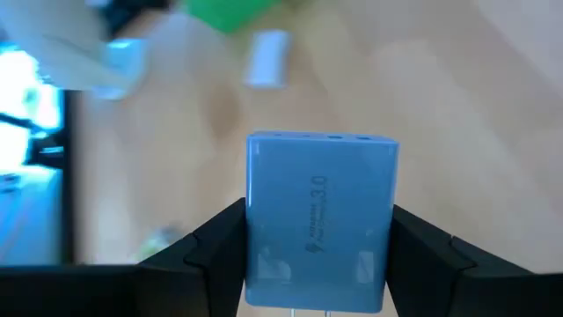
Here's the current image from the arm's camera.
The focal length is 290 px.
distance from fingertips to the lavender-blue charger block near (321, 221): 0.025 metres.
